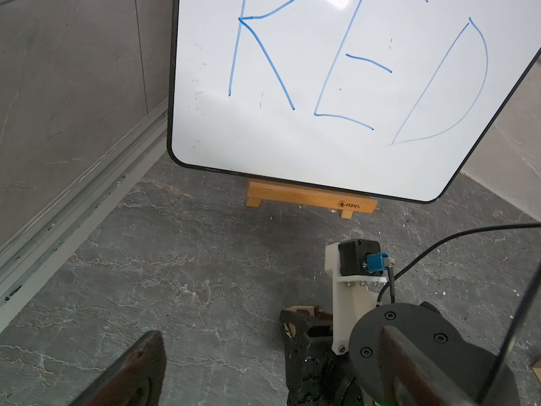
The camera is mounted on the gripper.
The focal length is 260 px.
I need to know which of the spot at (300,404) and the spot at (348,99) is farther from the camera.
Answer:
the spot at (348,99)
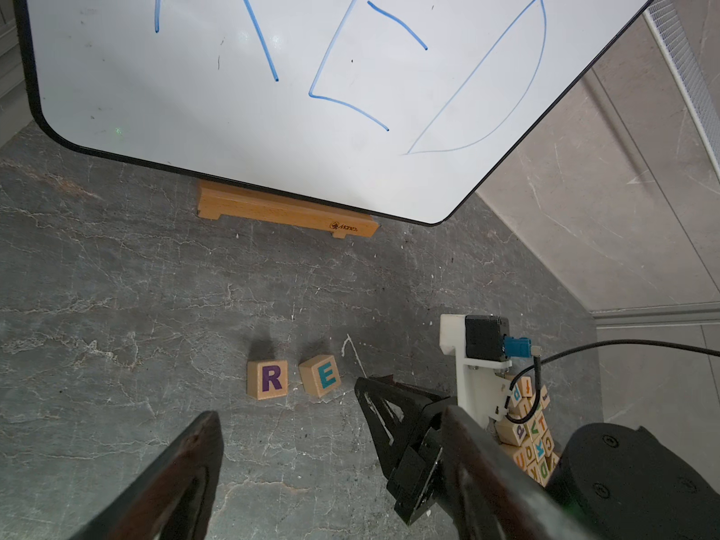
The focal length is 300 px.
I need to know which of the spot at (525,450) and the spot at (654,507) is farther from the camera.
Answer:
the spot at (525,450)
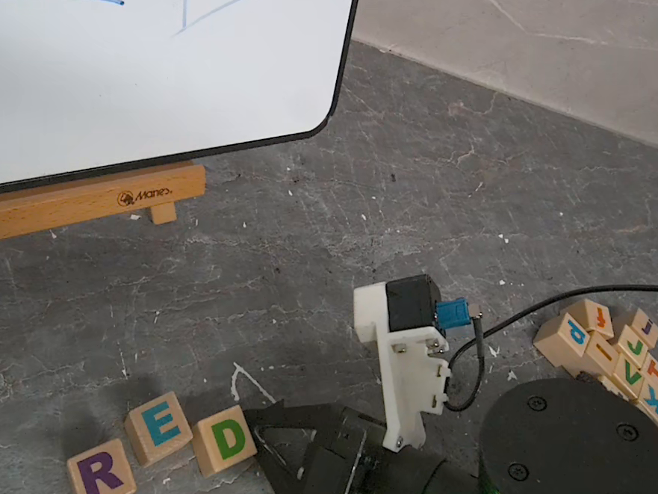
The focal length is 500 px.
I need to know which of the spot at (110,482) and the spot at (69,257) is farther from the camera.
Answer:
the spot at (69,257)
